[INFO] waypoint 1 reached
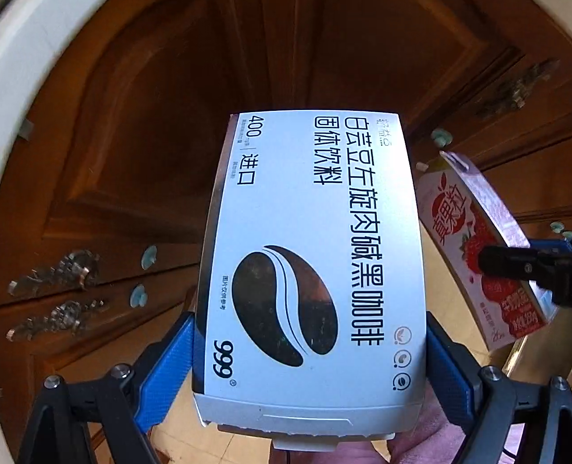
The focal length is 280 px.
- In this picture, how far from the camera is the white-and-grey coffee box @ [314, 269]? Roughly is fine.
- 11 centimetres
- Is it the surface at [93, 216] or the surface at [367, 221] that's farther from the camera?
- the surface at [93, 216]
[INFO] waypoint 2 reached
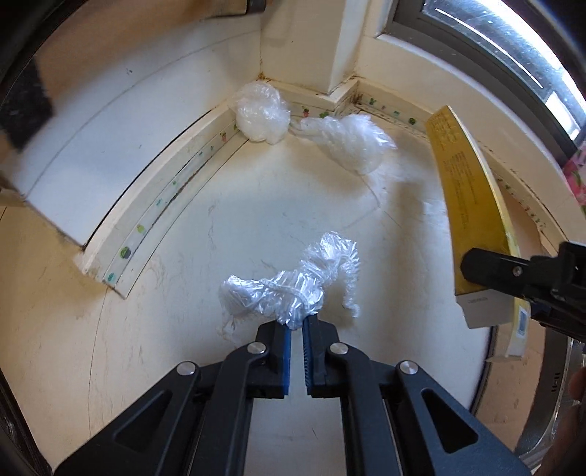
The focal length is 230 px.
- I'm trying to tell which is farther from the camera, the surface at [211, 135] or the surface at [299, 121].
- the surface at [299, 121]
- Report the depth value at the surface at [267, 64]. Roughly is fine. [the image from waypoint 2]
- 20 centimetres
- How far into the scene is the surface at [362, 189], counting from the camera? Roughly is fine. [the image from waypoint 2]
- 21 centimetres
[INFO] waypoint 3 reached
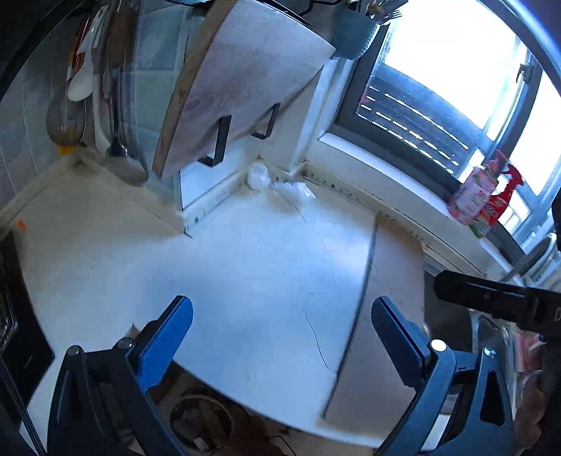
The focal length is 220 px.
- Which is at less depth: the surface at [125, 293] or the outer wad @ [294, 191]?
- the surface at [125, 293]
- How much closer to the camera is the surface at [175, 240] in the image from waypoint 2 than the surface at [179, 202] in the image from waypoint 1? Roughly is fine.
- 24 centimetres
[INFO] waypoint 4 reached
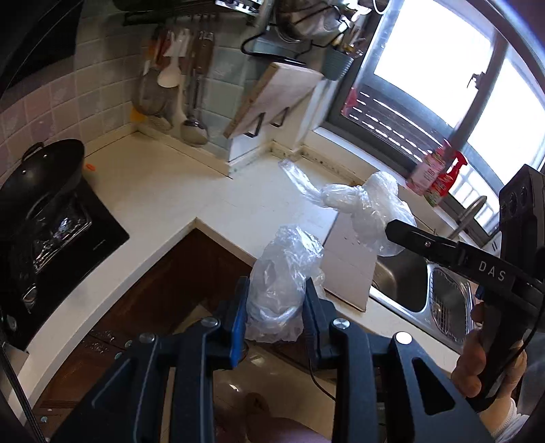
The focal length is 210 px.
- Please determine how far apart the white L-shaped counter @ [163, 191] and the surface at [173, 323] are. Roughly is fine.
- 63 centimetres
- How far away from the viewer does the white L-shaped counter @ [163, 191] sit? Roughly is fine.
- 52 centimetres
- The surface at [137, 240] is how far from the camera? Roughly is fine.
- 41 centimetres
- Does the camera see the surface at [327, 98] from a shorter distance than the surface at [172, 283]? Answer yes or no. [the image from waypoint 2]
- no
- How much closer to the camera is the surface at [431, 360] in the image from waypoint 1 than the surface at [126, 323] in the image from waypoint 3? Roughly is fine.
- 16 centimetres
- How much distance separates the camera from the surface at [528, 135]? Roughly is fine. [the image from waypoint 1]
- 26 centimetres
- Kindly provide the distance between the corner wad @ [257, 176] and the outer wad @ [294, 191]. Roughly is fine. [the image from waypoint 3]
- 9 centimetres
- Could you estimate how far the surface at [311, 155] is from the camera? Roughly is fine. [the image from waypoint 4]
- 83 centimetres
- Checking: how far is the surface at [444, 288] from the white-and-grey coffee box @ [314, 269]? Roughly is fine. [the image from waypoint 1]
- 89 centimetres
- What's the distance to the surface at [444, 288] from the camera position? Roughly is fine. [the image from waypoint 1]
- 80 centimetres
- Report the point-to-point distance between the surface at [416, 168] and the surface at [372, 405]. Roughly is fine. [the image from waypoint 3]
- 67 centimetres
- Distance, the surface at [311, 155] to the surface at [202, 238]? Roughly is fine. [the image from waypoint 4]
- 56 centimetres
